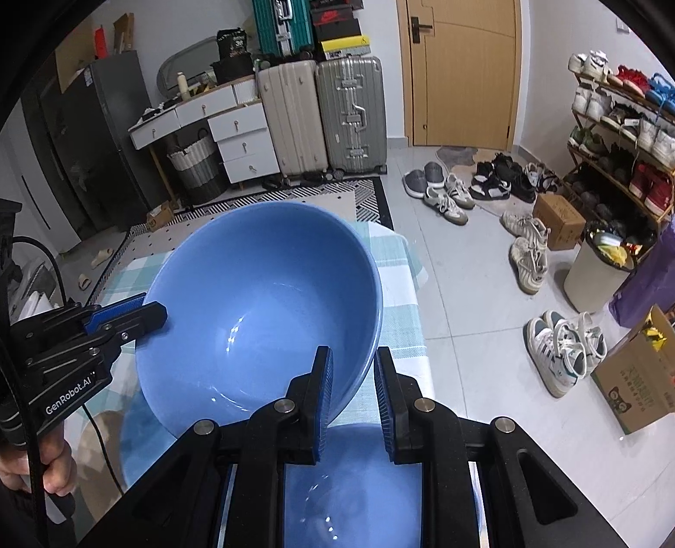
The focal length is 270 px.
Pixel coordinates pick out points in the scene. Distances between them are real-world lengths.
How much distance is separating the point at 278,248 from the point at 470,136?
249.7 cm

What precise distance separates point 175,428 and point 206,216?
187.3 centimetres

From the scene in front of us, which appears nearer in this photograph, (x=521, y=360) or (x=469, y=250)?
(x=521, y=360)

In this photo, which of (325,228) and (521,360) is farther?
(521,360)

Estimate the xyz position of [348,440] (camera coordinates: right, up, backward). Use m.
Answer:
(0.008, -0.144, -0.197)

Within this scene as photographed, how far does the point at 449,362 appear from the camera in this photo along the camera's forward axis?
0.807m

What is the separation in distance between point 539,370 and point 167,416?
1019 millimetres

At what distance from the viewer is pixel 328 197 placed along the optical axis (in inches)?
63.02

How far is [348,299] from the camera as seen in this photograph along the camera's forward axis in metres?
0.193

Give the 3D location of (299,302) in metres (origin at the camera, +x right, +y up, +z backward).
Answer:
(-0.032, -0.024, -0.222)

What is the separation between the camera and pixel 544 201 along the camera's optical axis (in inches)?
41.19

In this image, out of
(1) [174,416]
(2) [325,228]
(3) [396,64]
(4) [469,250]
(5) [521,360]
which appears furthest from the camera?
(3) [396,64]

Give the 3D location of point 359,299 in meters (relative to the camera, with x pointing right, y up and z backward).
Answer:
(0.015, -0.017, -0.178)

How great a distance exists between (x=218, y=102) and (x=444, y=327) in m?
1.808

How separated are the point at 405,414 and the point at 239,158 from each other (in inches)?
76.95

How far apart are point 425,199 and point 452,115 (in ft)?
3.876

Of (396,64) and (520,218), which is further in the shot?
(396,64)

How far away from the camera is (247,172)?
1.756m

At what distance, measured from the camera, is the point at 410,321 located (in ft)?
1.190

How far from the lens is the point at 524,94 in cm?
154.5

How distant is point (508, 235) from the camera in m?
1.180

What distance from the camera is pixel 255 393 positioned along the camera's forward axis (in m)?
0.180

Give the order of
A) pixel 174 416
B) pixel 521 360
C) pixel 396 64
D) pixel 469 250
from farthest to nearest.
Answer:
pixel 396 64 > pixel 469 250 > pixel 521 360 > pixel 174 416
